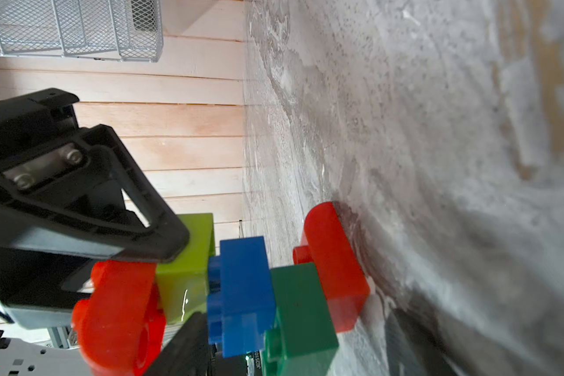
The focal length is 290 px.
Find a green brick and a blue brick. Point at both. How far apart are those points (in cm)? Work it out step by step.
Green brick: at (300, 342), depth ≈ 9.7 cm
Blue brick: at (242, 300), depth ≈ 10.3 cm
Offset across the image ≈ 2.3 cm
Depth offset = 10.3 − 9.7 = 0.6 cm
Distance = √(offset across the image² + depth offset²) = √(2.3² + 0.6²) = 2.4 cm
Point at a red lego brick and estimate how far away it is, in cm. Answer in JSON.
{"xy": [326, 251], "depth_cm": 12.8}
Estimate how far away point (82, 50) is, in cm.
40.5
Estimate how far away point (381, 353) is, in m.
0.110
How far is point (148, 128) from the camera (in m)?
0.577
